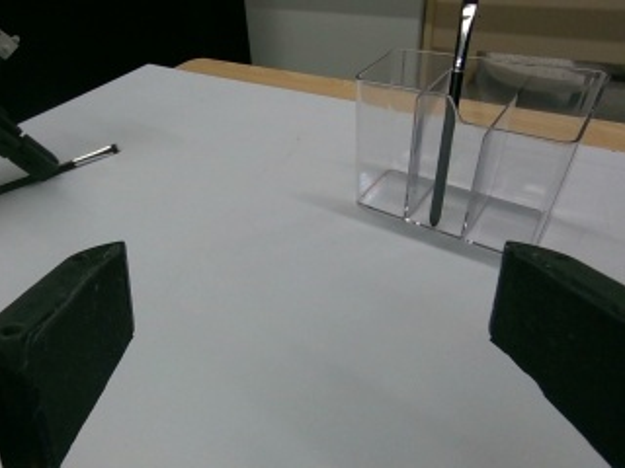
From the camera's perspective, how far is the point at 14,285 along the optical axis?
289 millimetres

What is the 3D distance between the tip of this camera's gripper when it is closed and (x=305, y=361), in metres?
0.136

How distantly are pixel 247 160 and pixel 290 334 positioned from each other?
0.204 m

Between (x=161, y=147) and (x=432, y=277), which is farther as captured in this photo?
(x=161, y=147)

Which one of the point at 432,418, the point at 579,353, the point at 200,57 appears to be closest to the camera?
the point at 579,353

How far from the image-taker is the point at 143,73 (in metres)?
0.613

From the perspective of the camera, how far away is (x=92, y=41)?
129.9 cm

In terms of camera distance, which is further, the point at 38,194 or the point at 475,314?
the point at 38,194

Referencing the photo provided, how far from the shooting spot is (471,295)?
0.263 meters

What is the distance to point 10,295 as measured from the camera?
0.282m

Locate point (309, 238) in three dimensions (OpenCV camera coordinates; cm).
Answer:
(-0.3, 0.4, 31.0)

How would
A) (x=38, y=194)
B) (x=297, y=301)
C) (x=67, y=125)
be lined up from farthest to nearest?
(x=67, y=125) > (x=38, y=194) > (x=297, y=301)

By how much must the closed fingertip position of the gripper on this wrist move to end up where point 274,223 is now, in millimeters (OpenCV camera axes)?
(-28, -15, 213)

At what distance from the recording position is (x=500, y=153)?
24.8cm

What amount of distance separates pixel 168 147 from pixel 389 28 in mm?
1255

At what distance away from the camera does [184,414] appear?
21.2 cm

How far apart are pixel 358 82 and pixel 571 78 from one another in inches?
4.75

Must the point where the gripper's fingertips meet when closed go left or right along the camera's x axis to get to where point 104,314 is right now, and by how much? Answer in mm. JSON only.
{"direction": "left", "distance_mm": 38}

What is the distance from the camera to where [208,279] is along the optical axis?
0.284m

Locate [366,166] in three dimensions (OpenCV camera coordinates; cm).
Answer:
(3.8, -4.8, 31.0)

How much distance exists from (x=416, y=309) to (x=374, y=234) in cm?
7.0

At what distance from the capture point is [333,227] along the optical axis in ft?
1.045

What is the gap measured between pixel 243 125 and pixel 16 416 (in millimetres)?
425

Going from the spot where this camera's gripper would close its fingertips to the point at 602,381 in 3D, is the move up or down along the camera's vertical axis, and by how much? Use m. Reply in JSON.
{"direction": "down", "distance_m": 0.018}

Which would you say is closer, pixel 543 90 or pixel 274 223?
pixel 543 90

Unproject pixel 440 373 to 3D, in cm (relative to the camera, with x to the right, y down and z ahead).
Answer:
(6.5, 7.2, 22.5)

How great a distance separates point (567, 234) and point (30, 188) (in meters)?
0.456
